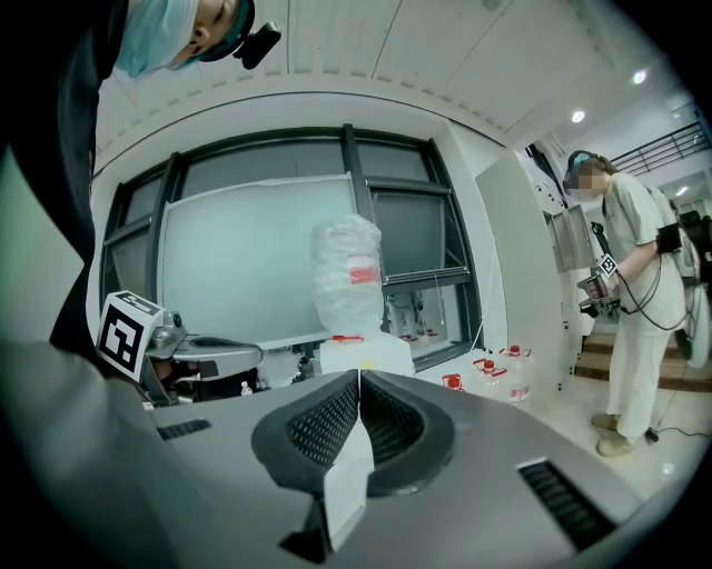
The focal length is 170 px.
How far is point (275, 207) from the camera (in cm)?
115.8
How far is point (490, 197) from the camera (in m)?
1.067
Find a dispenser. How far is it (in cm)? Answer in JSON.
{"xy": [367, 352], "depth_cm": 52.6}
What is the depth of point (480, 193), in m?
1.147
